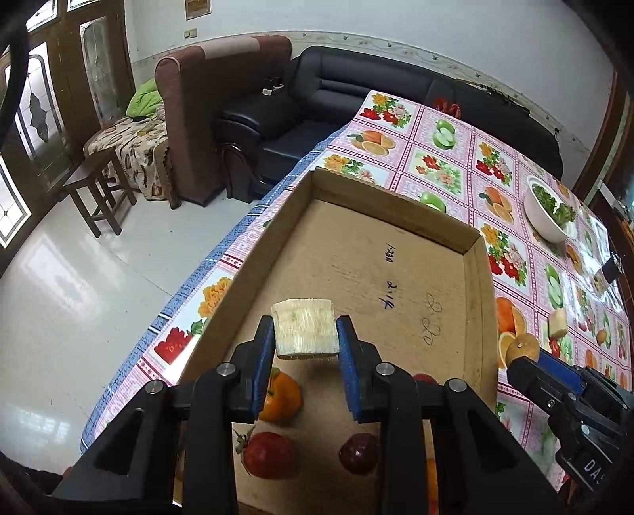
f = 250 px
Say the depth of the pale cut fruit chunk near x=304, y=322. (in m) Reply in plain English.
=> Somewhere near 0.11 m.
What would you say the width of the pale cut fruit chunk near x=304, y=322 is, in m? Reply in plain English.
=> About 0.03 m.
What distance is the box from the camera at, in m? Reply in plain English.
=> That's 0.22 m.
